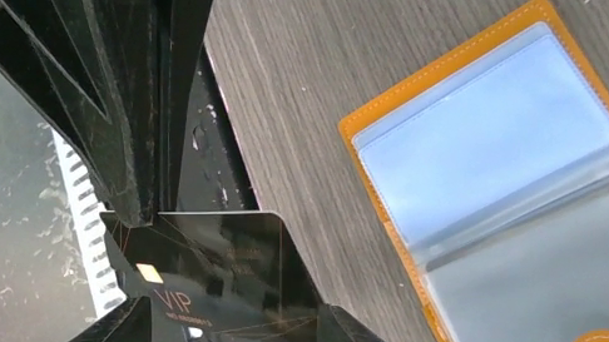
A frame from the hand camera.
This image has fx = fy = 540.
Question: How far away from the fingertips is the black VIP card (inches)? Leave out the unit.
Answer: 0.8

